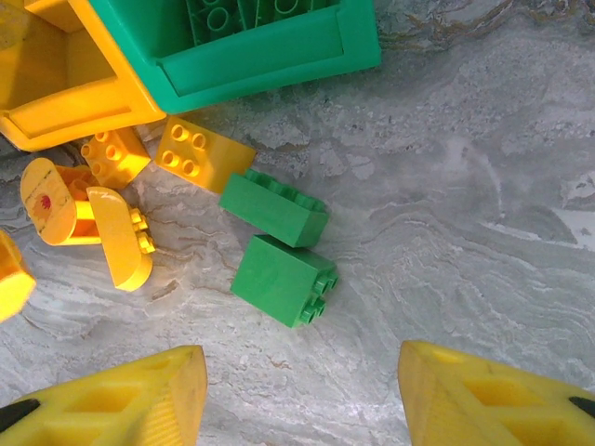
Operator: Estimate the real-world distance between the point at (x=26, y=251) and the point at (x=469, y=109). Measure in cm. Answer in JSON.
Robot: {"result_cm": 33.4}
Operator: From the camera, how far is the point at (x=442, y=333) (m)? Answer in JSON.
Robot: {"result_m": 0.175}
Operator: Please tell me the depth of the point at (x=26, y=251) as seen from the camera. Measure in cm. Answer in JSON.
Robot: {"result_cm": 29.1}
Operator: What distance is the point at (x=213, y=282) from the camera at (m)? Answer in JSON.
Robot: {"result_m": 0.224}
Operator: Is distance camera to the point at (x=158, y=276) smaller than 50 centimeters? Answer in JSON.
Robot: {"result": true}
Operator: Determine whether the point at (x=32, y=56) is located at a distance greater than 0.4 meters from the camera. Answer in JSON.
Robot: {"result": false}
